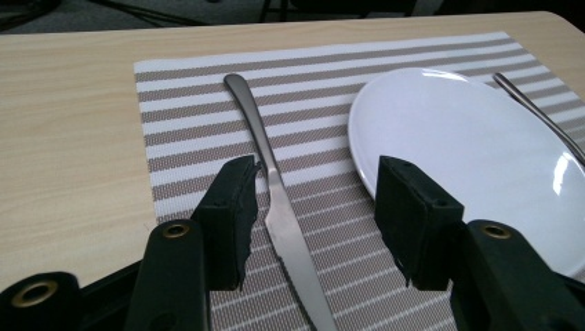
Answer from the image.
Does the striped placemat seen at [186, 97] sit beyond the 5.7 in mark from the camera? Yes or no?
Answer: Yes
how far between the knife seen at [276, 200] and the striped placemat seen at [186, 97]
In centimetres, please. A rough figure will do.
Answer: About 12 cm.
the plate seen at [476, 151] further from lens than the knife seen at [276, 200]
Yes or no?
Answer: Yes
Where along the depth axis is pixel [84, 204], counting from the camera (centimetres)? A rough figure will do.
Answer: Estimated at 19 cm.
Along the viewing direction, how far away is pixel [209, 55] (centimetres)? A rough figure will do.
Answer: 28 cm, roughly.
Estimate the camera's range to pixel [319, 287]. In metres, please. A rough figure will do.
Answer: Close to 0.18 m.
